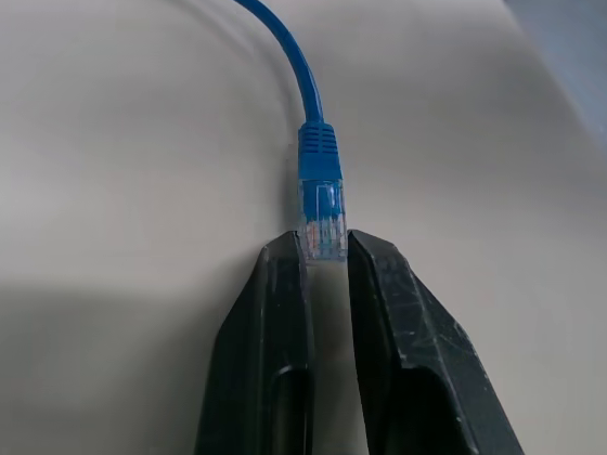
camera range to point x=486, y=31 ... 18.6cm
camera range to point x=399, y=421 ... 6.6cm
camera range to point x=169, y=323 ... 8.7cm
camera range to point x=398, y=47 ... 16.3cm
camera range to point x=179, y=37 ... 14.3cm
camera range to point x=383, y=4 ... 18.3cm
